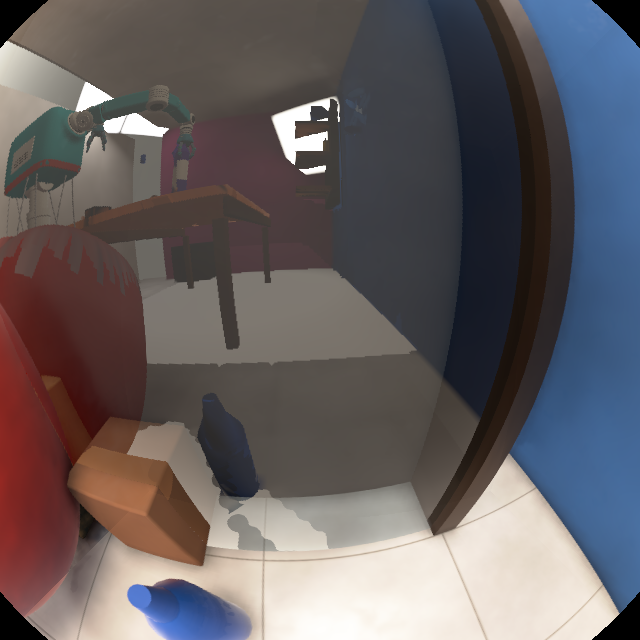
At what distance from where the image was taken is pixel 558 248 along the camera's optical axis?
0.511 ft

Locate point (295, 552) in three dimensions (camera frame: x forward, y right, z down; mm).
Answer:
(320, -44, 421)

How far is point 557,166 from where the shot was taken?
129 mm

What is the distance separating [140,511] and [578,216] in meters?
0.841

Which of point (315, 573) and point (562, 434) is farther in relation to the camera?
point (562, 434)

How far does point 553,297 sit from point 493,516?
0.478 m

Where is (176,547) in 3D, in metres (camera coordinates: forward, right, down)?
(0.225, -0.216, 0.342)

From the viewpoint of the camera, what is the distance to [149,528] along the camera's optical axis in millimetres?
203

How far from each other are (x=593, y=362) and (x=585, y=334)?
2.22 inches

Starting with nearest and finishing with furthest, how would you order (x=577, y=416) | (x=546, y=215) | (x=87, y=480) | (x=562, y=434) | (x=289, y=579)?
1. (x=546, y=215)
2. (x=87, y=480)
3. (x=289, y=579)
4. (x=577, y=416)
5. (x=562, y=434)

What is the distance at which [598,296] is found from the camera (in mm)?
254

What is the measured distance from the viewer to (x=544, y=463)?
347mm

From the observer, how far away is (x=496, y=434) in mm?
230

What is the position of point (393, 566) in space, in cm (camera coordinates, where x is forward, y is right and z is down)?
(27.9, 12.9, 43.2)

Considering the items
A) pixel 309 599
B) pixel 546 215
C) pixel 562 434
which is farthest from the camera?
pixel 562 434

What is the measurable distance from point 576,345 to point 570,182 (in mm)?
361

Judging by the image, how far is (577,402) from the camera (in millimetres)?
294

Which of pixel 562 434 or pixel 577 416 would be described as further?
pixel 562 434

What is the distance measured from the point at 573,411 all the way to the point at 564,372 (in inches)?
3.37

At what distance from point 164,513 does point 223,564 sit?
7.23 inches

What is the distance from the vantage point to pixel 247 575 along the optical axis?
264 millimetres

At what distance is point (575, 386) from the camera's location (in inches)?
12.01

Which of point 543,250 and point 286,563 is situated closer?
point 543,250
